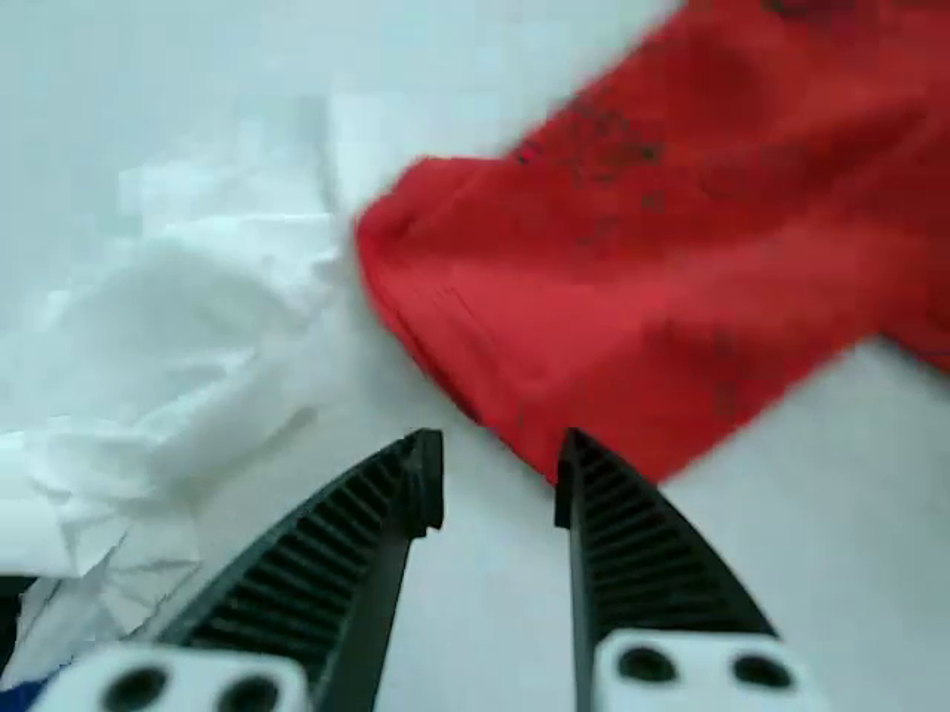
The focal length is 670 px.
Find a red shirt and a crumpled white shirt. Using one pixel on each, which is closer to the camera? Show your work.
Red shirt: at (668, 267), depth ≈ 21.1 cm
Crumpled white shirt: at (195, 328), depth ≈ 23.3 cm
Comparison: 21.1 < 23.3
Closer: red shirt
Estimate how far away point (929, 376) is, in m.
0.19
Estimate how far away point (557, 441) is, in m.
0.21
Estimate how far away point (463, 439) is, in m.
0.22
